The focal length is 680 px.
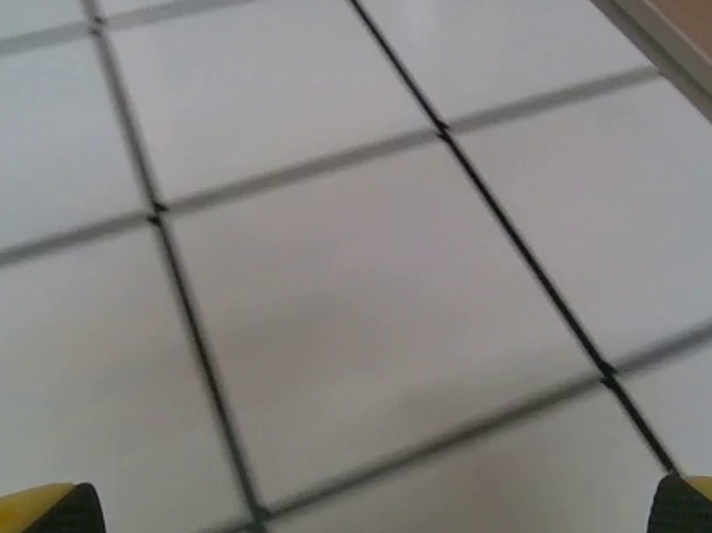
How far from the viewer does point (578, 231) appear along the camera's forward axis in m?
0.21

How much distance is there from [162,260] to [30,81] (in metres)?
0.10

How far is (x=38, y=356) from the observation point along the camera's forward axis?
0.18 m

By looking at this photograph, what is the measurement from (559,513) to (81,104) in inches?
7.97

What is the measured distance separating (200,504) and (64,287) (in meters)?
0.08

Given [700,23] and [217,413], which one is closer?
[217,413]

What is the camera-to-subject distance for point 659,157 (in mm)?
234

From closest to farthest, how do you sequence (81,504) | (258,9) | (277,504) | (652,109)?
1. (81,504)
2. (277,504)
3. (652,109)
4. (258,9)

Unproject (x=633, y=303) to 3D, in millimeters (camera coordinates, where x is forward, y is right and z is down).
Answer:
(199, 82, 11)

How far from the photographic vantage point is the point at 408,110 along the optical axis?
0.24m

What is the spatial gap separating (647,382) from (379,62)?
0.15 meters

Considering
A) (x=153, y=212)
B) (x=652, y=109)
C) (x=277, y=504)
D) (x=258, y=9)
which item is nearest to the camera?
(x=277, y=504)

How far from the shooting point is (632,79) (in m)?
0.26

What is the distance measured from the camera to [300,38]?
0.869 ft

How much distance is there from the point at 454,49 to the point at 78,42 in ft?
0.47

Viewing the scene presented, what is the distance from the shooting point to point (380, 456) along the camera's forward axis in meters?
0.17

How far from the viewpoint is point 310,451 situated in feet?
0.56

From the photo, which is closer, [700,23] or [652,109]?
[652,109]

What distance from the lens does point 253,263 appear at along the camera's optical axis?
0.20 m

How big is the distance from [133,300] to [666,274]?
15.9 cm

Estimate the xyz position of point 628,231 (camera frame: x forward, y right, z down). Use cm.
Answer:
(21.5, 8.7, -1.1)

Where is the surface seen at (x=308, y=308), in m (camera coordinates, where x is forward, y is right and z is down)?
(0.195, -0.013, 0.012)

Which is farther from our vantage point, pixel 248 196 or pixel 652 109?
pixel 652 109
